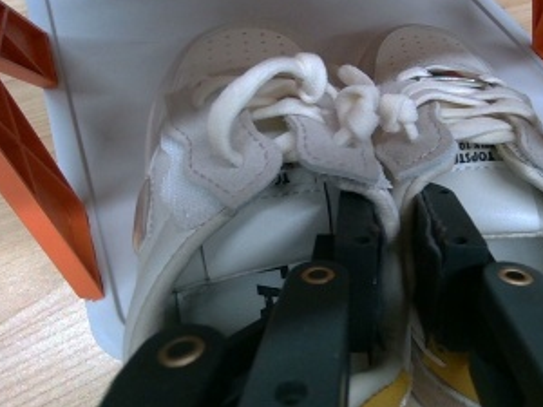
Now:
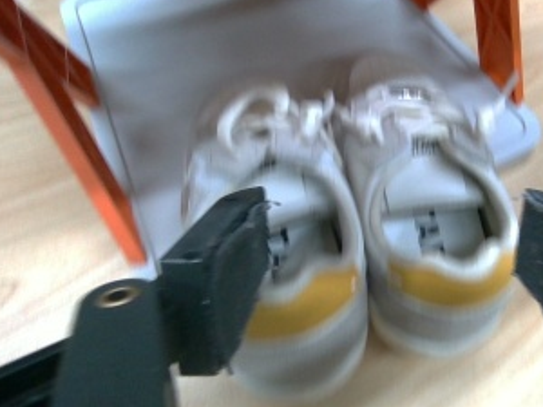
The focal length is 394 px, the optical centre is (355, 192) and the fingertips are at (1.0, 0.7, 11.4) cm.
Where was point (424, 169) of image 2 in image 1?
[476, 181]
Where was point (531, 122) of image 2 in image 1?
out of view
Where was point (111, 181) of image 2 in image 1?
[60, 187]
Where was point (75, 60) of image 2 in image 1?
[24, 24]
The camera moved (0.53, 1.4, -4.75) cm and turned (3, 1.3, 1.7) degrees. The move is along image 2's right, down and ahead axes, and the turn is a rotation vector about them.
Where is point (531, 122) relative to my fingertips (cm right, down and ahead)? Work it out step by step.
Match in image 1: out of view, so can't triangulate
Depth ≈ 24.5 cm
Right of the camera = (x − centre x) × depth ÷ focal length = (531 − 355) × 24.5 ÷ 394 = 10.9 cm
Down from the camera = (y − centre y) × depth ÷ focal length = (122 − 192) × 24.5 ÷ 394 = -4.4 cm
Offset = (right, down, depth) − fingertips = (10.9, -4.4, 24.5) − (1.0, 0.7, 11.4) = (9.9, -5.1, 13.1) cm
Between the fingers? no
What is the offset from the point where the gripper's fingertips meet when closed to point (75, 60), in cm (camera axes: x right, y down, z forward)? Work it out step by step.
Match in image 1: (24, 24)
Lens distortion: small
Without the rotation = (24, 24) rotated by (-3, -1.3, -1.7) degrees = (11, 55)
Parallax in x = 11 − 75 = -64 px
Pixels from centre = 11 − 355 = -344 px
Depth = (focal length × move right − pixels from centre × move ahead) ÷ parallax = (394 × 0.53 − (-344) × (-4.75)) ÷ (-64) = (208.82 − 1634) ÷ (-64) = -1425.18 ÷ (-64) = 22.3 cm
Right of the camera ≈ -16.1 cm
Down from the camera ≈ -7.5 cm
Offset = (right, down, depth) − fingertips = (-16.1, -7.5, 22.3) − (1.0, 0.7, 11.4) = (-17.1, -8.2, 10.9) cm
Between the fingers? no
